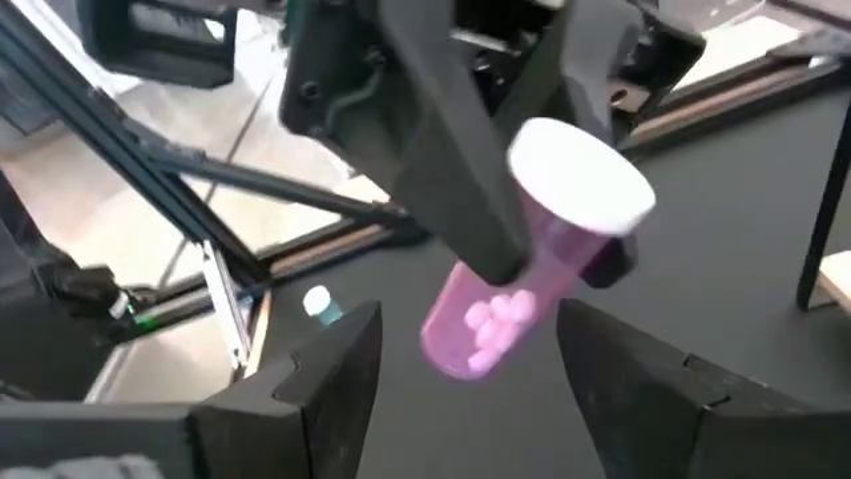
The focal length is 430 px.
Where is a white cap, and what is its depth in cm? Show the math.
Position in the image: (572, 172)
Opposite edges: (515, 140), (643, 216)
Size in pixels = sqrt((643 - 515)^2 + (216 - 140)^2) = 149 px
True size ≈ 2.8 cm
Depth = focal length * true size / size in pixels = 430 * 2.8 / 149 = 8.1 cm
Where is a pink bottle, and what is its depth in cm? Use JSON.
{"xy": [587, 193], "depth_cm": 7.4}
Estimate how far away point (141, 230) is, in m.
3.015
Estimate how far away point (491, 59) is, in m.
0.136
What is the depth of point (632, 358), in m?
0.073
